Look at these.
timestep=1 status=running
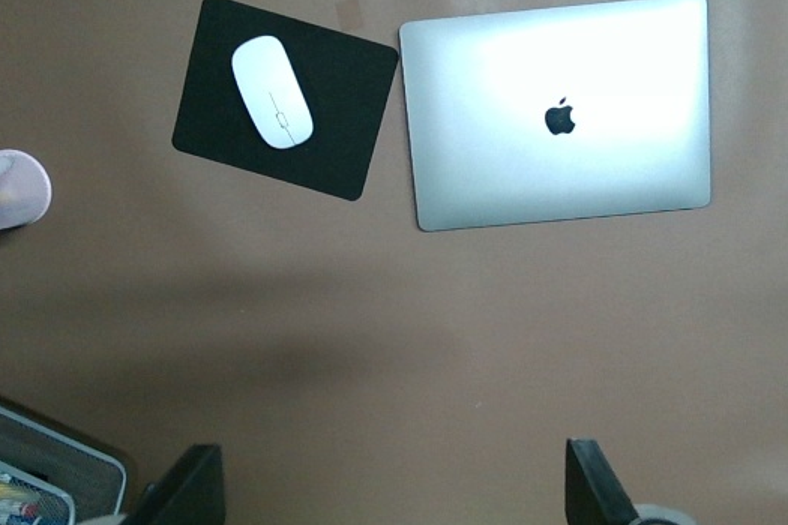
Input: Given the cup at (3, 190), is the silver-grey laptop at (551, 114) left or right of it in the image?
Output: right
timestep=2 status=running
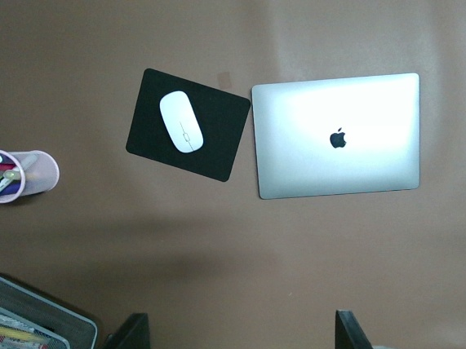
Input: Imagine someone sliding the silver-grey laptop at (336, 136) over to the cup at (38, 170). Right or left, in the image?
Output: left
